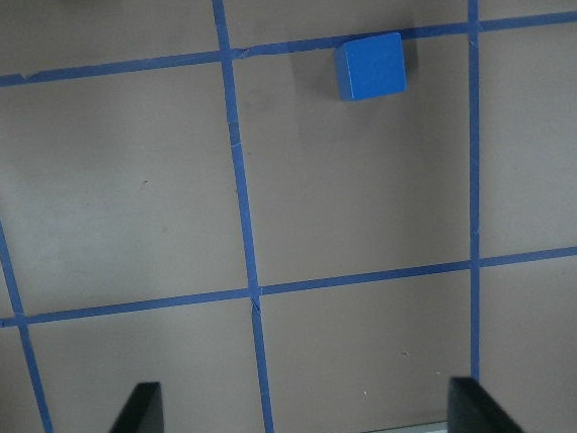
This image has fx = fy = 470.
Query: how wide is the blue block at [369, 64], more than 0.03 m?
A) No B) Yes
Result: B
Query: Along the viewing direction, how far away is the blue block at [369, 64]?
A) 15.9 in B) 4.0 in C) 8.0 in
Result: A
